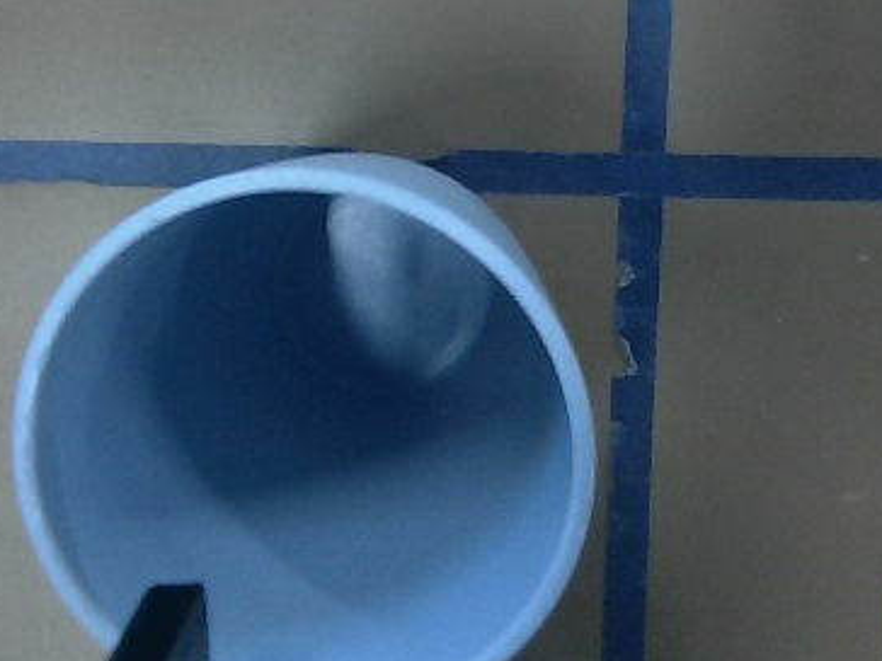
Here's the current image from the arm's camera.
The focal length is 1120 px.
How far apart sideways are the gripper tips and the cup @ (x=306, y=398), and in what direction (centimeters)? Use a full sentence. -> Centering the tool tip on the cup @ (x=306, y=398) calls for a sideways translation of 4.6 cm left.
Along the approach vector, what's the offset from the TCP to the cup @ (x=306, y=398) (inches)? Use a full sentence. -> Looking down the gripper's axis, the fingertips are behind the cup @ (x=306, y=398) by 3.5 in.
